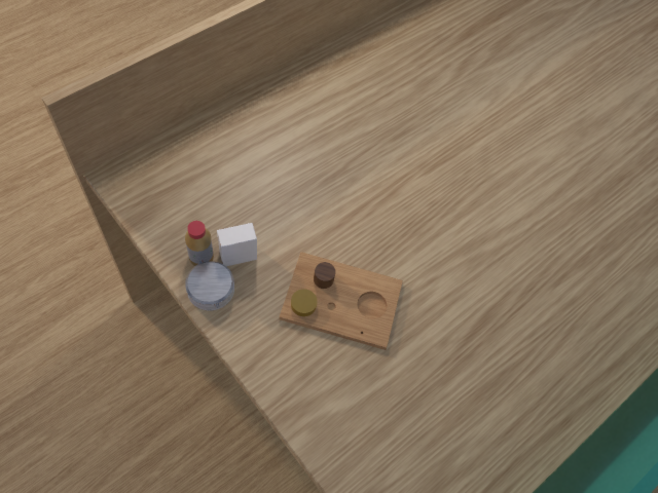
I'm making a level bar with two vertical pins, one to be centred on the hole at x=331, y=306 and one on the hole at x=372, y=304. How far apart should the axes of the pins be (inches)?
approximately 2.9 inches
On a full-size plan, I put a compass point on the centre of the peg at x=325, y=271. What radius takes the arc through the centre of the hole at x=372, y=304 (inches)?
approximately 3.9 inches
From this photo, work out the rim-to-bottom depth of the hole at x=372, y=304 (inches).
approximately 0.4 inches
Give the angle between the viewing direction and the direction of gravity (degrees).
approximately 29 degrees
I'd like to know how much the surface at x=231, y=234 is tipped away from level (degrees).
approximately 0 degrees
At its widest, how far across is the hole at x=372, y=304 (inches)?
approximately 2.1 inches
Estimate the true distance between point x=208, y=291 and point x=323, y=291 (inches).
approximately 8.1 inches
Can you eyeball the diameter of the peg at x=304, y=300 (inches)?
approximately 1.8 inches
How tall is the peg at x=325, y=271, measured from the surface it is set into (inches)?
approximately 1.3 inches
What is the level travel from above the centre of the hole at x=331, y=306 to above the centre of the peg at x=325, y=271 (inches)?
approximately 2.2 inches
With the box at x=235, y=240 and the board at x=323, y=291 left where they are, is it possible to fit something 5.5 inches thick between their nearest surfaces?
no
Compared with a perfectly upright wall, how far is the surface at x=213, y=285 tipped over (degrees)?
approximately 90 degrees
